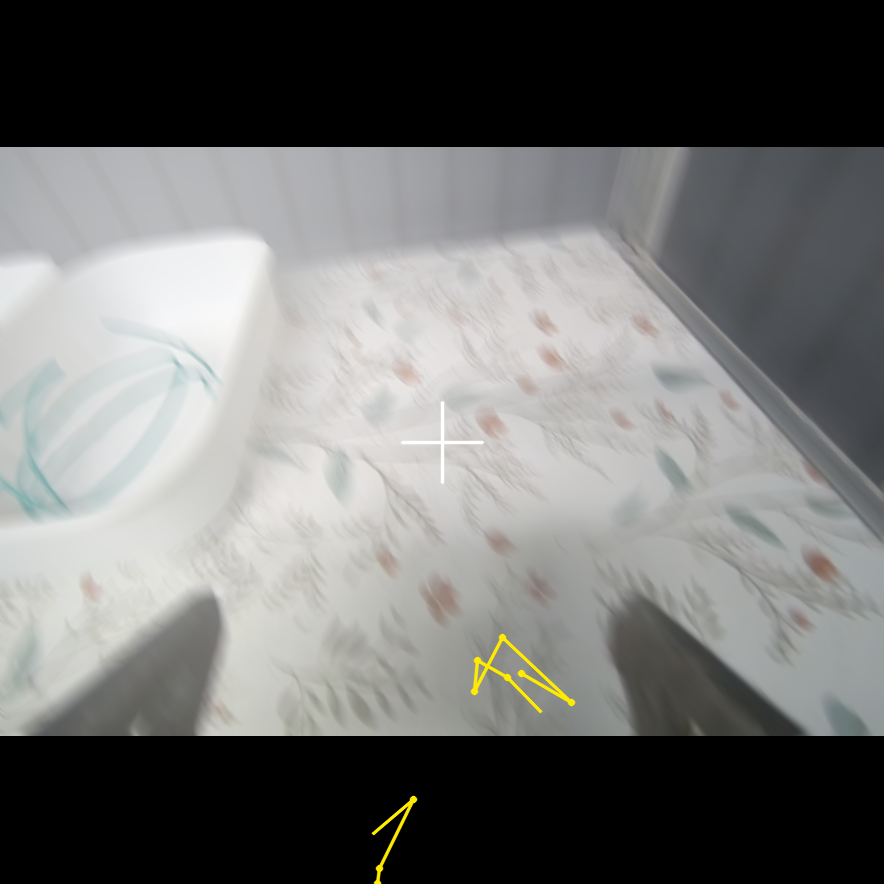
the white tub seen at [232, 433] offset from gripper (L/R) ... Left 3.9 inches
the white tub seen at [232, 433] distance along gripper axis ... 5.0 inches
